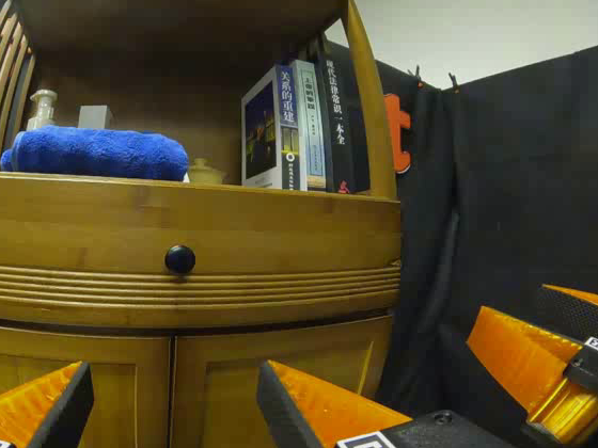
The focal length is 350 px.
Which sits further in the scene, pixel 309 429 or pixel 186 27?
pixel 186 27

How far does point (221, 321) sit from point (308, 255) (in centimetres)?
10.4

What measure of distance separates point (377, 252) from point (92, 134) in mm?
318

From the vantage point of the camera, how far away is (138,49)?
21.53 inches

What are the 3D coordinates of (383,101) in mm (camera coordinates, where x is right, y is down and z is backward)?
(119, -169, -405)

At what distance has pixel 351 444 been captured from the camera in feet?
0.26

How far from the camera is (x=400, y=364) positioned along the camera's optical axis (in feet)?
2.41

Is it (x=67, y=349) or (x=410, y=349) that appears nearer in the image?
(x=67, y=349)

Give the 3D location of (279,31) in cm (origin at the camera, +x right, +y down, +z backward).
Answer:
(-0.6, -39.2, -53.5)

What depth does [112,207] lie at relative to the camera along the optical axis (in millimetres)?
235

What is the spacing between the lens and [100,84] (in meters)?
0.56

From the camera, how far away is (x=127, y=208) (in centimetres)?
24.1

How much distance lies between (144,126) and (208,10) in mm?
292

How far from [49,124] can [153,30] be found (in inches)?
11.11

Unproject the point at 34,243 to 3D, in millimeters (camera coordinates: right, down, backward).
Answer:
(-199, 20, -203)

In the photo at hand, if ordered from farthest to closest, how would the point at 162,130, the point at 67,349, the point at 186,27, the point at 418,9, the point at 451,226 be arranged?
1. the point at 418,9
2. the point at 451,226
3. the point at 162,130
4. the point at 186,27
5. the point at 67,349

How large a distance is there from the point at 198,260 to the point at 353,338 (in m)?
0.20

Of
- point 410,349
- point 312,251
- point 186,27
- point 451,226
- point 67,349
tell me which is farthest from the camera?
point 451,226

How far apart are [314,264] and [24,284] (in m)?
0.26

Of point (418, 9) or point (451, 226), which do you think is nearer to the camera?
point (451, 226)

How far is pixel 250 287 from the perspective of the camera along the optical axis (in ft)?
0.95

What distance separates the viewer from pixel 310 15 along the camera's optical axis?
0.49 m

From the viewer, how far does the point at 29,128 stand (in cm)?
37.9
